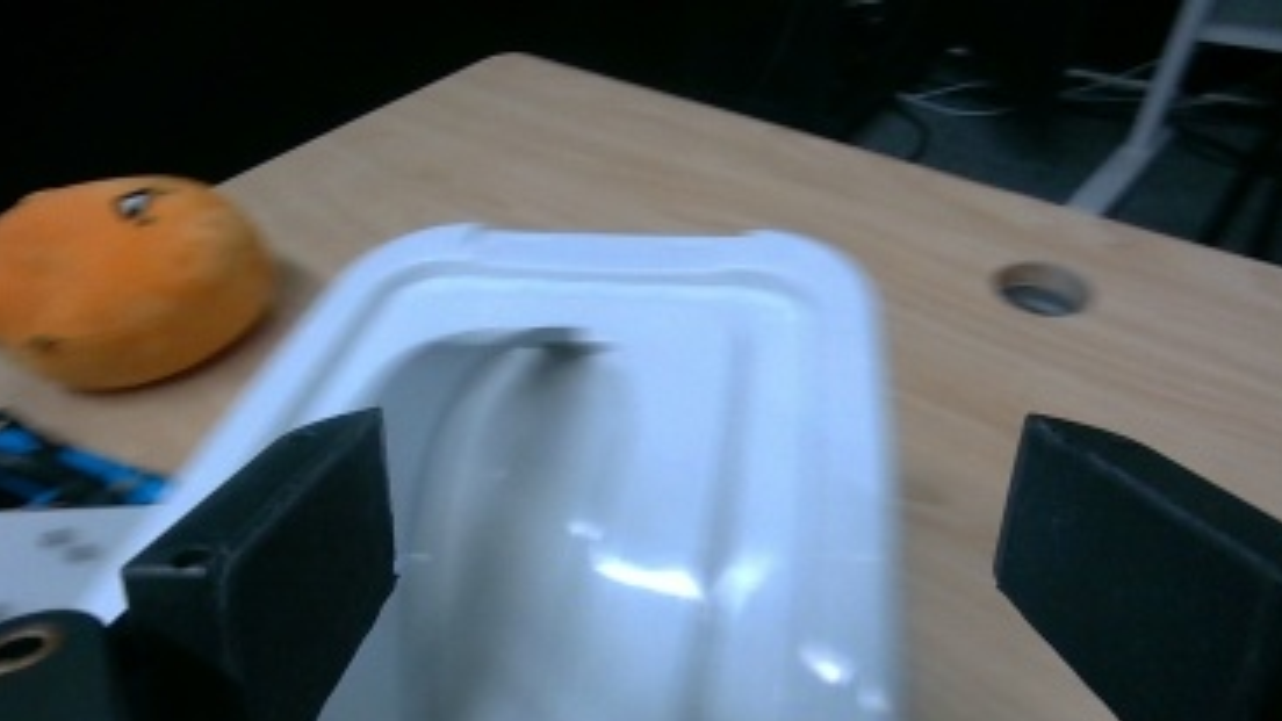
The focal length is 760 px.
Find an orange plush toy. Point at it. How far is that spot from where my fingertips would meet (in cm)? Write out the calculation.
Where the fingertips would meet: at (678, 461), depth ≈ 11.2 cm
Orange plush toy: at (120, 283), depth ≈ 38.9 cm
Forward = object depth - fingertip depth = 38.9 - 11.2 = 27.7 cm
Right of the fingertips ≈ -26.7 cm
Down from the fingertips ≈ -7.6 cm
Distance = √(forward² + right² + down²) = √(27.7² + (-26.7)² + (-7.6)²) = 39.2 cm
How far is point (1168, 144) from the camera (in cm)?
169.9
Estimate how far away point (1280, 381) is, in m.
0.346
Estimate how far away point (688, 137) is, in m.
0.574
